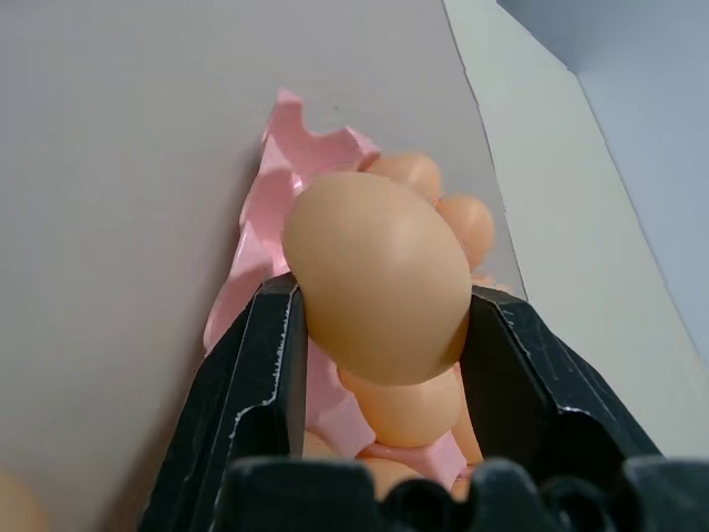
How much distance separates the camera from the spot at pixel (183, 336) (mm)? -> Looks like 151 mm.
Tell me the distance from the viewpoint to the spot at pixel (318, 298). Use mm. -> About 88 mm.
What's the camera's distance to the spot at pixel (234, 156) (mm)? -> The camera is 199 mm from the spot at pixel (234, 156).
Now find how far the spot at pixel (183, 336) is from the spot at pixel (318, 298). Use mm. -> That's roughly 83 mm.
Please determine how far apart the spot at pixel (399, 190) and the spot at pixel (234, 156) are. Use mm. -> Approximately 127 mm.
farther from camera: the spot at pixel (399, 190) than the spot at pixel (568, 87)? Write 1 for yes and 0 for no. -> 0
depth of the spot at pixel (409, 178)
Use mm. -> Close to 206 mm.
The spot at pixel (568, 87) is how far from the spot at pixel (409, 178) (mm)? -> Roughly 663 mm in a straight line.
